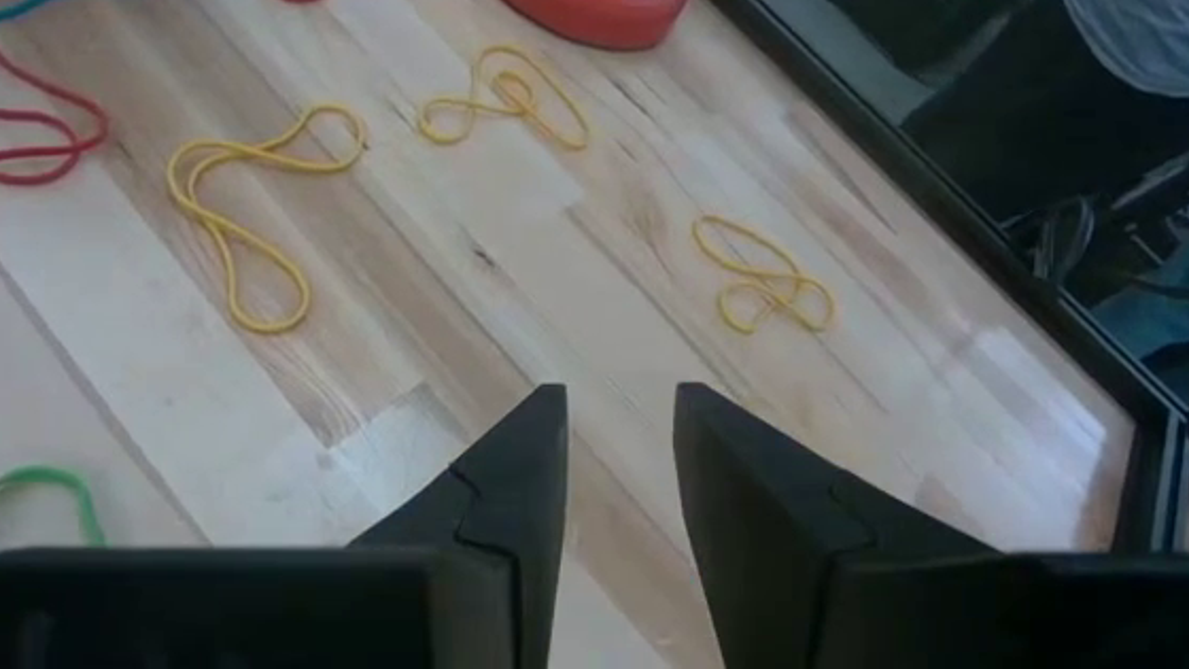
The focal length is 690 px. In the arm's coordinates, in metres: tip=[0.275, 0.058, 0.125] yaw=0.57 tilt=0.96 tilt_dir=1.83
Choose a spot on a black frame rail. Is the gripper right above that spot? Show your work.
Black frame rail: at (1156, 498)
Where the gripper would land: (407, 557)
Error right in the picture ≈ 0.413 m
Error up in the picture ≈ 0.056 m
Picture right, in the arm's axes = (cos(yaw), sin(yaw)) = (cos(0.57), sin(0.57)) = (0.842, 0.540)
Picture up, in the arm's axes = (-sin(yaw), cos(yaw)) = (-0.540, 0.842)
Move = error right × picture right + error up × picture up = 0.413 × (0.842, 0.540) + 0.056 × (-0.540, 0.842) = (0.318, 0.270) m
New position = tip + move = (0.275, 0.058) + (0.318, 0.270) = (0.593, 0.328) m
Length of the move = √(0.318² + 0.270²) = 0.417 m
Lined up (within 0.02 m)? 0.417 ≥ 0.02, so no
